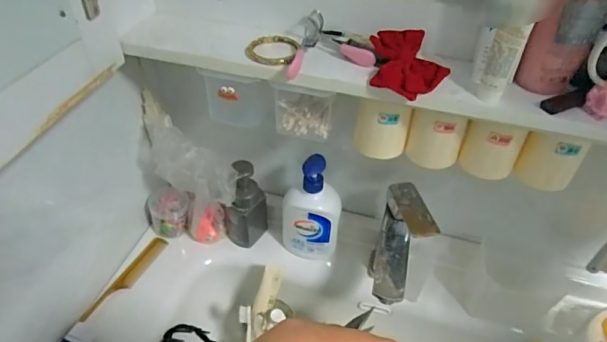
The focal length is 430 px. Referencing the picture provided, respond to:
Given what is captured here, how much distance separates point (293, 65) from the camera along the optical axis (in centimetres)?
44.3

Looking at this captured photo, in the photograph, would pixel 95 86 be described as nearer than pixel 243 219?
Yes

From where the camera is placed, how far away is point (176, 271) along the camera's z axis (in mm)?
691

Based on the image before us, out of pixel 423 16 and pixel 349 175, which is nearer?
pixel 423 16

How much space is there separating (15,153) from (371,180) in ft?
1.60

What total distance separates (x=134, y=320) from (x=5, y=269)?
0.21 metres

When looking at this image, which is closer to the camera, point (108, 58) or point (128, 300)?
point (108, 58)

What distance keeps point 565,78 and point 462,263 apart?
1.182 feet

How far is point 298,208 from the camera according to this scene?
0.63 m

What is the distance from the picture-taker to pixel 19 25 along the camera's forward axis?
353mm

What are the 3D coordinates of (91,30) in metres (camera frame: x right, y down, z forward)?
(-0.219, -0.145, 0.440)

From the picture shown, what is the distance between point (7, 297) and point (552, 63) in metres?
0.64

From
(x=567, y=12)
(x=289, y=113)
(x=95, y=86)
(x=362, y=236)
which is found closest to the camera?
(x=567, y=12)

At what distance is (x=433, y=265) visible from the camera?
68.5 cm

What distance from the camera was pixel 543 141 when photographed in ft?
1.60

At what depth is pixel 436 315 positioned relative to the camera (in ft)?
2.26

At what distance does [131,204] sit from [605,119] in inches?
24.68

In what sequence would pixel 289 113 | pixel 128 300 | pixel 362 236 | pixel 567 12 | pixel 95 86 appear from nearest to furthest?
pixel 567 12, pixel 95 86, pixel 289 113, pixel 128 300, pixel 362 236

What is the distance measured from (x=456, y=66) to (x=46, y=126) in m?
0.44

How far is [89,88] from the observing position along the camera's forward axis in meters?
0.46

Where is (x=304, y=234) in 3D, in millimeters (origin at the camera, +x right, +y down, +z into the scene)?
(1, 100, 666)

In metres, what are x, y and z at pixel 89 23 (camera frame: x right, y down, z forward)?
(-0.219, -0.151, 0.435)

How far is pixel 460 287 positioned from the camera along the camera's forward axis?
68.9 cm
